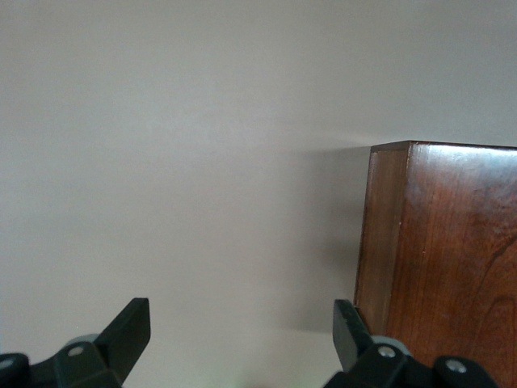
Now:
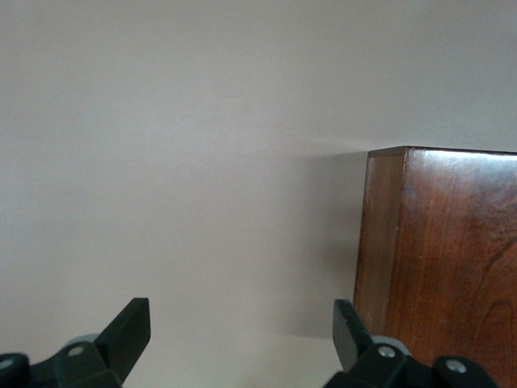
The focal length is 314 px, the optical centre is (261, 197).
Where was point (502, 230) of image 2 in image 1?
[506, 226]
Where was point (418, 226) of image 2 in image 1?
[421, 221]
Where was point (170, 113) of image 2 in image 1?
[171, 107]
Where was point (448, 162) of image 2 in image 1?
[453, 156]
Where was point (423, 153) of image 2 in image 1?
[427, 148]
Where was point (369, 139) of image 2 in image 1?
[372, 134]
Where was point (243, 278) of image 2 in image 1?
[245, 273]
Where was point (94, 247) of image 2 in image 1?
[95, 241]
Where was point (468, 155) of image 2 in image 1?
[472, 150]
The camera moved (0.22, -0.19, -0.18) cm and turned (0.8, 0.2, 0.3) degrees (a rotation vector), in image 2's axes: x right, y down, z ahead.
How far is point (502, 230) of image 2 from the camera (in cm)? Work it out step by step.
In image 1: (506, 226)
Lens distortion: small
Corrected for the turn = (506, 226) rotated by (-0.8, -0.2, -0.3) degrees = (505, 229)
Parallax in x = 505 - 502 = 3 px, too small to triangulate
Estimated depth: about 41.9 cm
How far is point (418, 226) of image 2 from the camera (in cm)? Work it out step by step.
In image 1: (421, 221)
Lens distortion: small
Corrected for the turn = (421, 221) rotated by (-0.8, -0.2, -0.3) degrees = (420, 225)
Parallax in x = 420 - 418 = 2 px, too small to triangulate
Estimated depth: about 43.0 cm
